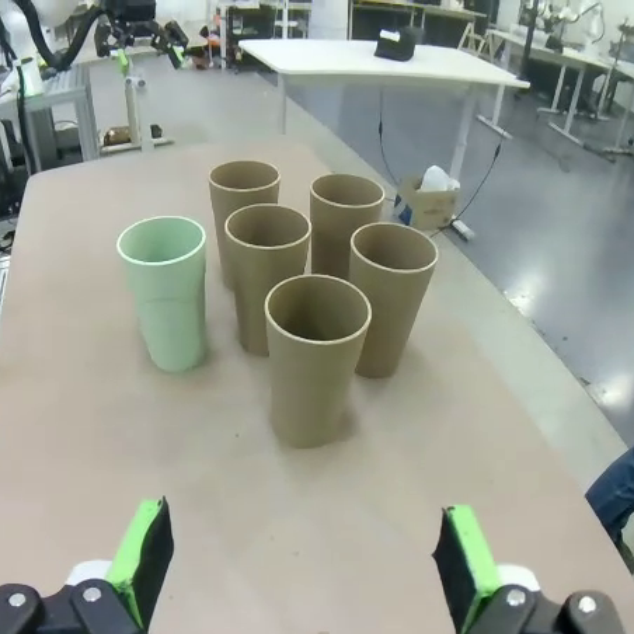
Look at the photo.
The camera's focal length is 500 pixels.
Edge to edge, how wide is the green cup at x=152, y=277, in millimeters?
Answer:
71 mm.
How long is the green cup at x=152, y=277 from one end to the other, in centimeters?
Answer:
17.0 cm.
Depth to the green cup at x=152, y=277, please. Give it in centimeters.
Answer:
46.1 cm.
